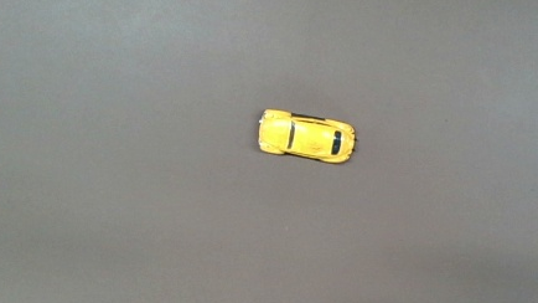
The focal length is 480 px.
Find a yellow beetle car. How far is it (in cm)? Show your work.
Pixel: (288, 133)
Edge pixels: (259, 129), (355, 144)
Size in the image = sqrt((355 - 259)^2 + (144 - 129)^2) = 97 px
Physical size: about 10.6 cm
Depth = focal length * physical size / size in the image = 480 * 10.6 / 97 = 52.5 cm
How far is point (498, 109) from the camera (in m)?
0.533
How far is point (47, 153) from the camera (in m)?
0.567
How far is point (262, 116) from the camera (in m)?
0.548
